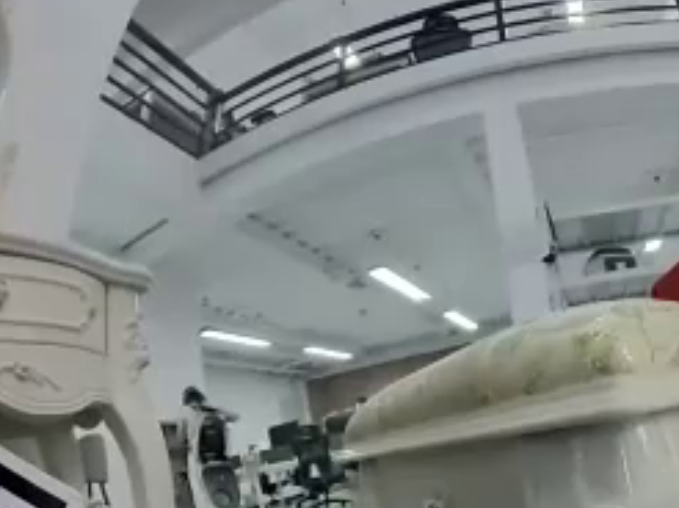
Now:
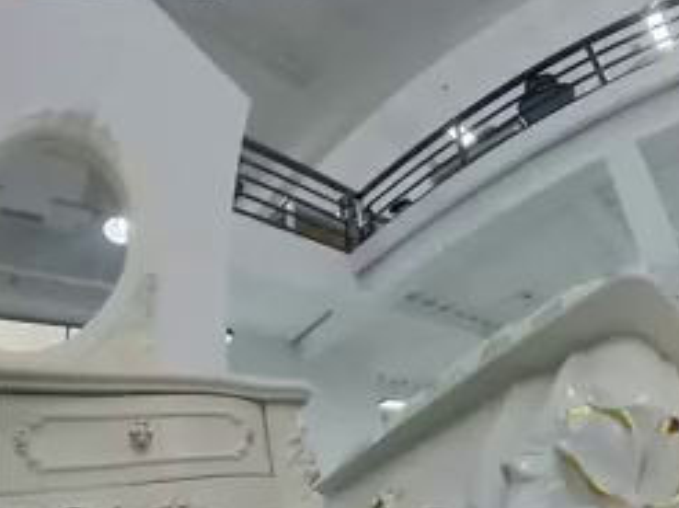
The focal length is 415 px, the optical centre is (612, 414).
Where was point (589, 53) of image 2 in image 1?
[496, 7]
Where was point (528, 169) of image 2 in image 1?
[404, 107]
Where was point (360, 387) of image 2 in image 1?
[184, 305]
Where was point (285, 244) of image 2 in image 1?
[136, 136]
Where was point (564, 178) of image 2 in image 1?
[438, 123]
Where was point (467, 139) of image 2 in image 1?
[351, 62]
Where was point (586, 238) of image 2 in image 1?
[447, 188]
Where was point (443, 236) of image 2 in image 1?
[300, 157]
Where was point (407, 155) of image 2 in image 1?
[283, 65]
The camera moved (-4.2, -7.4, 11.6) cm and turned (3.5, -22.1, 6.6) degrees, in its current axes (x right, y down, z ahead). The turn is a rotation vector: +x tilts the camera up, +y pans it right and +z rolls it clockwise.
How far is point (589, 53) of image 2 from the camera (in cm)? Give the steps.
In image 1: (496, 7)
Lens distortion: too large to triangulate
Estimated depth ≈ 253.9 cm
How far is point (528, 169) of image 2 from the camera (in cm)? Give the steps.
In image 1: (404, 107)
Lens distortion: too large to triangulate
Estimated depth ≈ 249.8 cm
